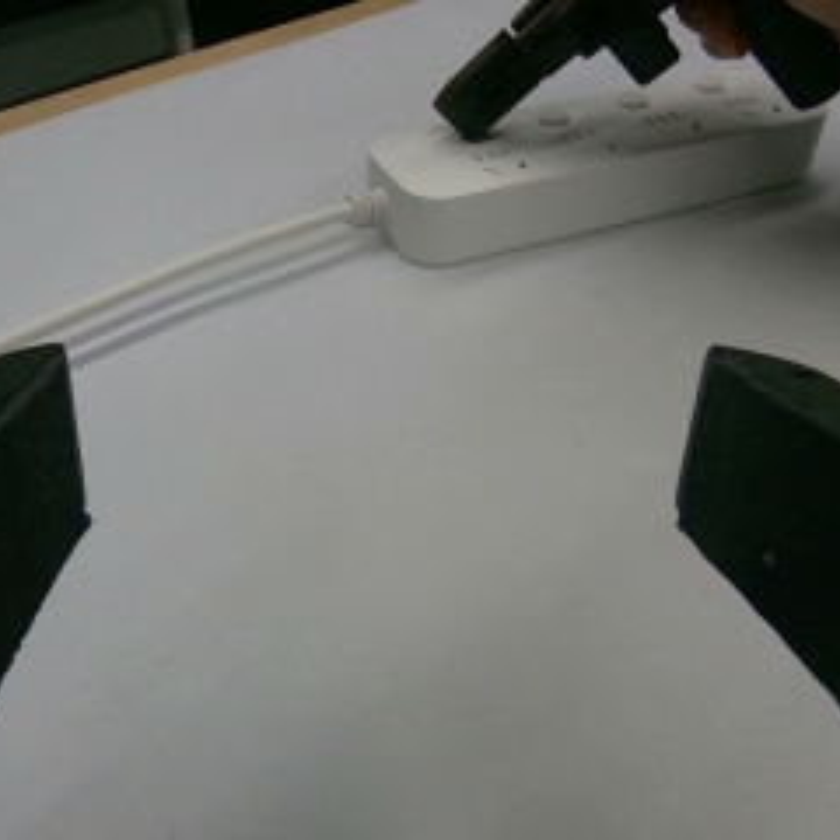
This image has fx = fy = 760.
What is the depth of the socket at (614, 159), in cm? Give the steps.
Real size ≈ 19.6 cm
Opposite edges: (388, 205), (824, 118)
Apparent size = √((824 - 388)² + (205 - 118)²) = 445 px
Depth = focal length · real size / apparent size = 760 · 19.6 / 445 = 33.5 cm
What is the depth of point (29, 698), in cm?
18.4
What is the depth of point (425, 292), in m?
0.304
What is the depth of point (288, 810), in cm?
16.1
